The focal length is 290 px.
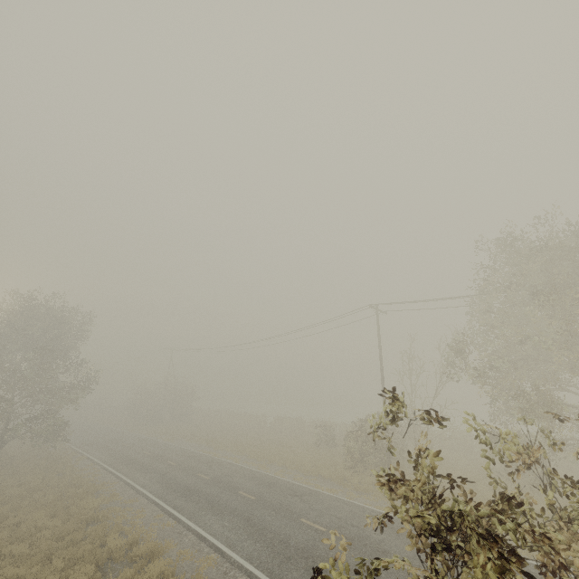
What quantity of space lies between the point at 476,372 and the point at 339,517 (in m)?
10.0

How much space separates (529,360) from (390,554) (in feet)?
38.2

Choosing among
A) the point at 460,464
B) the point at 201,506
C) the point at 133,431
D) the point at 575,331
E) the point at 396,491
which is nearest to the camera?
the point at 396,491

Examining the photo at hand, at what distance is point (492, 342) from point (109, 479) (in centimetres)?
2657

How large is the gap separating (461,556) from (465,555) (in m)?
0.63

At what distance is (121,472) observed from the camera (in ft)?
69.8

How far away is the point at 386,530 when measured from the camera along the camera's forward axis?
12.4 meters

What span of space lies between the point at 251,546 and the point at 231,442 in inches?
804

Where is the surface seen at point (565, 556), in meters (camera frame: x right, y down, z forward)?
(4.11, 3.97, 4.30)

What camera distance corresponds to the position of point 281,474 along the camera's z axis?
20375 mm

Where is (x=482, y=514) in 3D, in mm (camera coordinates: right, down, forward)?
(2086, 2428, 3127)

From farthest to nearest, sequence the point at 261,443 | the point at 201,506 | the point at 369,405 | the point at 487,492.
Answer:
the point at 369,405, the point at 261,443, the point at 487,492, the point at 201,506

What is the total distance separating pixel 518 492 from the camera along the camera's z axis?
4789 millimetres

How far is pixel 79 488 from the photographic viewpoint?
1852 cm

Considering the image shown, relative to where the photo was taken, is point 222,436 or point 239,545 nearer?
point 239,545

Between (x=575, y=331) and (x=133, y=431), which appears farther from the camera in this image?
(x=133, y=431)

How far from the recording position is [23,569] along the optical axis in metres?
10.0

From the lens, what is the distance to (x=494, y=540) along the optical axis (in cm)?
275

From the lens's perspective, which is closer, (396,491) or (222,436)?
(396,491)

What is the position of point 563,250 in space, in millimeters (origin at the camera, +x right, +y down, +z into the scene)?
(13094, -1883, 13852)

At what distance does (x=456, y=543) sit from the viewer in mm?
3424

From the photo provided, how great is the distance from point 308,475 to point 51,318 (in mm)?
24320
